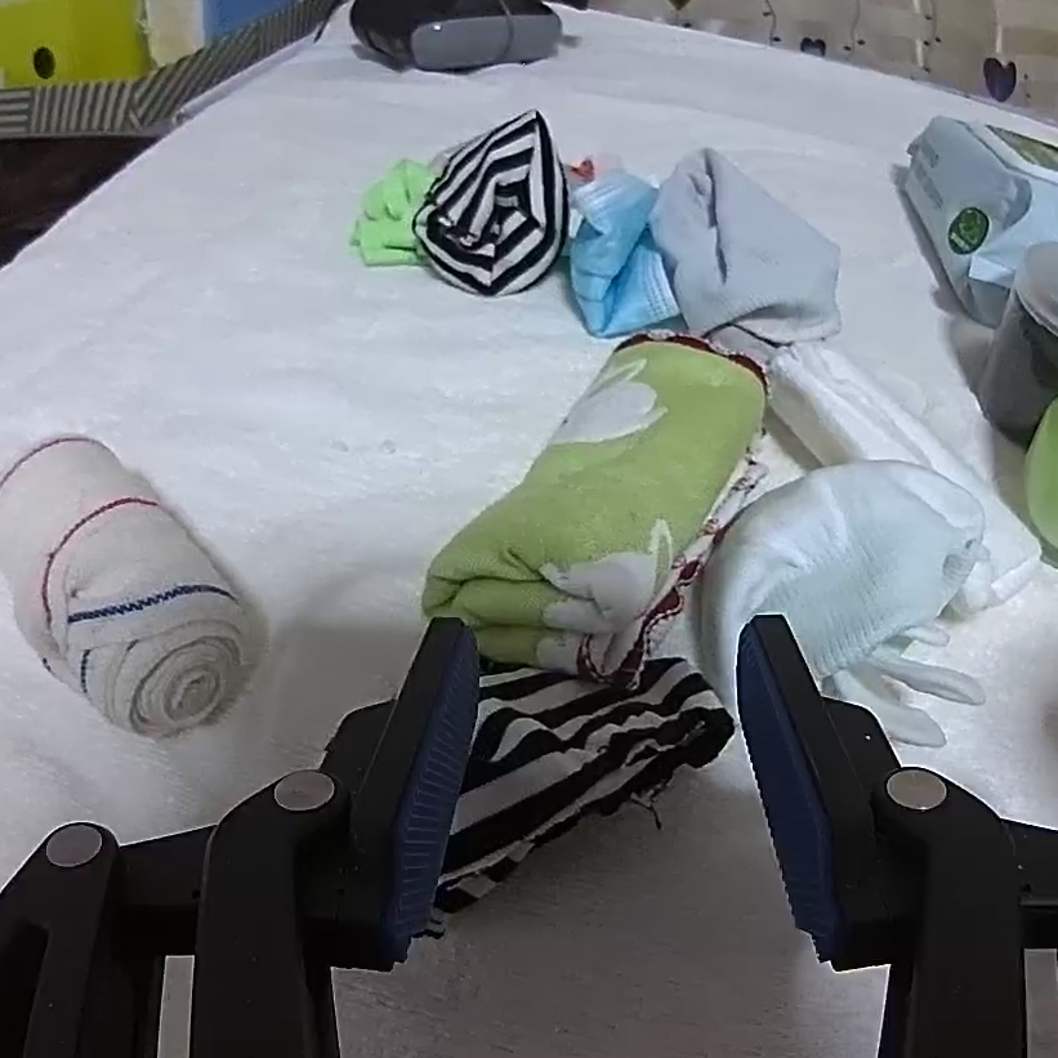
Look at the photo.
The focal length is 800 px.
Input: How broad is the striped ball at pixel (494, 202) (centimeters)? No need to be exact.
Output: About 6 cm
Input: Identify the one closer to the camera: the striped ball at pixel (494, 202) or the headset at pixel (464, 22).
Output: The striped ball
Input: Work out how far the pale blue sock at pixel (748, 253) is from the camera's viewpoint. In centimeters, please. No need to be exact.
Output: About 26 cm
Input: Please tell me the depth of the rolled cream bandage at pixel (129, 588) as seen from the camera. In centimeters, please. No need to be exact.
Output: About 14 cm
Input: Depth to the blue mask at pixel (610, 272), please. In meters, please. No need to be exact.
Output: About 0.27 m
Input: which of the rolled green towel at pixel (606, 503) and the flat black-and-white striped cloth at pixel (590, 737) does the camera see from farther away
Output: The rolled green towel
